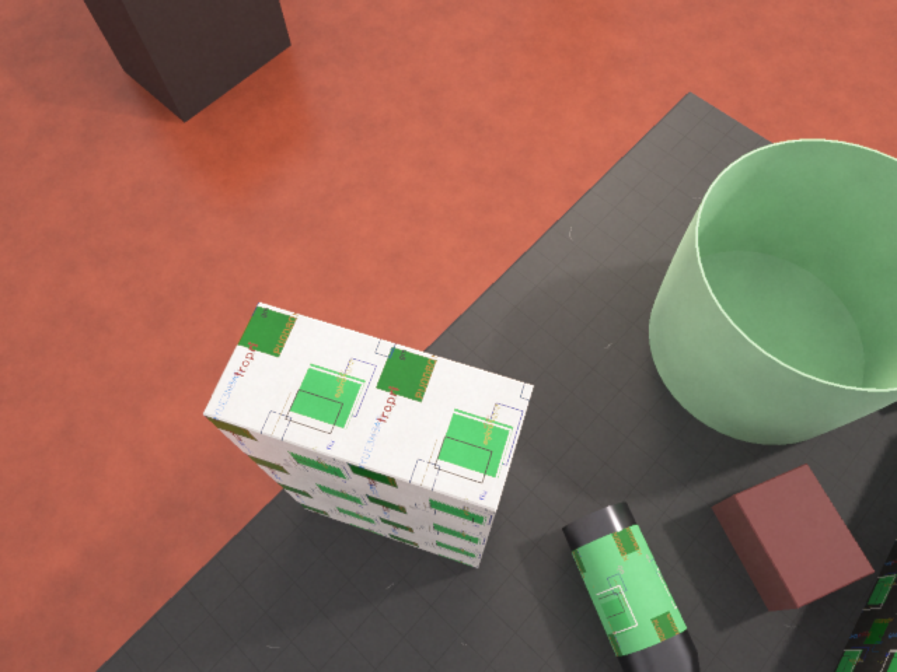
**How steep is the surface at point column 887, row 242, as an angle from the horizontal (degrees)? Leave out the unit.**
88

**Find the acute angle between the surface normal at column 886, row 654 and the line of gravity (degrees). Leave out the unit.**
90

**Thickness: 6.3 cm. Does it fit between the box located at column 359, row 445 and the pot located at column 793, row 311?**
Yes.

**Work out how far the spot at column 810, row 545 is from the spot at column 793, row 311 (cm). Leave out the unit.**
18.0

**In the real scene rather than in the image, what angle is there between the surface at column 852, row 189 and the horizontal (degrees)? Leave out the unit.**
89

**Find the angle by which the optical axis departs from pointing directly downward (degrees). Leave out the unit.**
24

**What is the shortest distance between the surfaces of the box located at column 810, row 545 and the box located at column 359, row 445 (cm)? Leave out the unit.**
13.8

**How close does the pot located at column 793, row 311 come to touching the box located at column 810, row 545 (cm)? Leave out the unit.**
2.0

